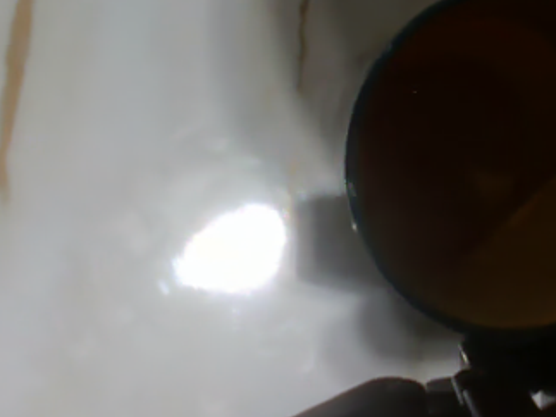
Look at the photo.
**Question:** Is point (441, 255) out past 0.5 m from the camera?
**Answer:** No.

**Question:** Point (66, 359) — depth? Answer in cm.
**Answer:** The depth is 28.4 cm.

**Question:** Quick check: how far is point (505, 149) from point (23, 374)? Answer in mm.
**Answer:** About 182 mm apart.

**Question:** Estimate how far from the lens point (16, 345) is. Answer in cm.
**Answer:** Its depth is about 28.4 cm.

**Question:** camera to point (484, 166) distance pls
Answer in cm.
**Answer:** Somewhere near 25.6 cm.

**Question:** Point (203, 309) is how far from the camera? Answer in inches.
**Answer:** Depth: 11.1 in.

